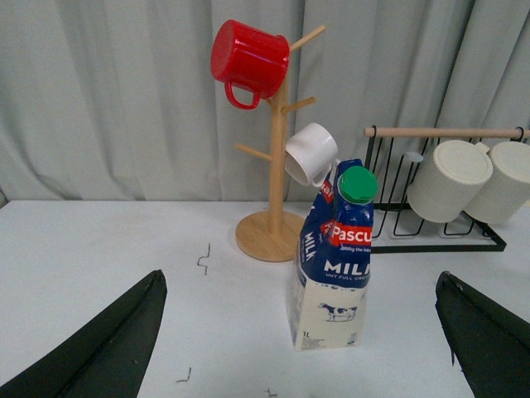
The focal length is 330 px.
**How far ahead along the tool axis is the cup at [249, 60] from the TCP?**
31.0 cm more.

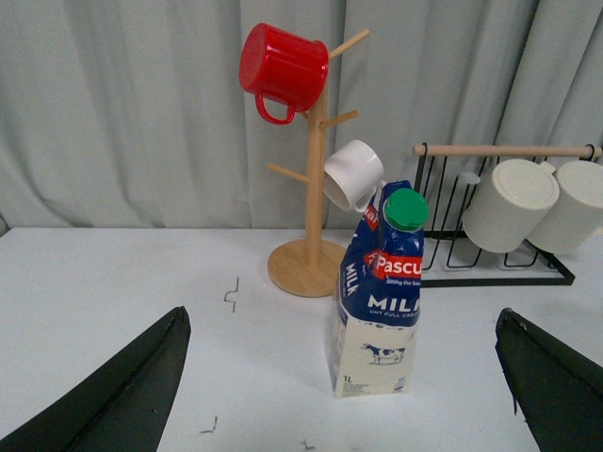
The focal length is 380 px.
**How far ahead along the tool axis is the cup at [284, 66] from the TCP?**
31.1 cm more.

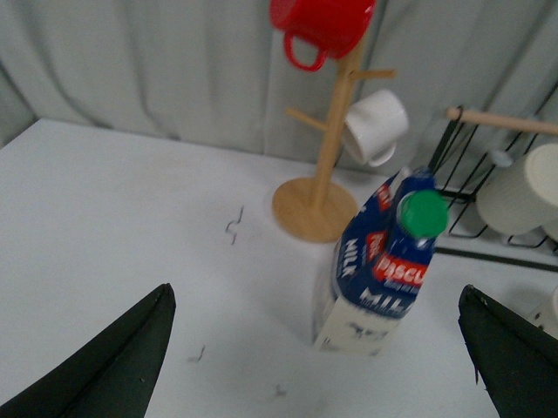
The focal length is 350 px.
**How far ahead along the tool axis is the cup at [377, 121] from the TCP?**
32.5 cm more.

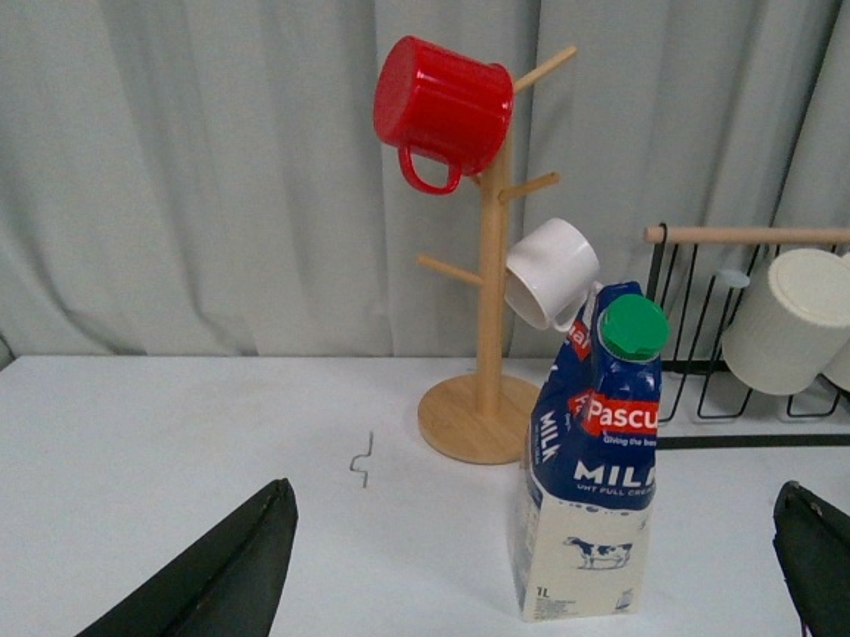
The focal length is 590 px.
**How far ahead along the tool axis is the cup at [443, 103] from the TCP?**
31.2 cm more.

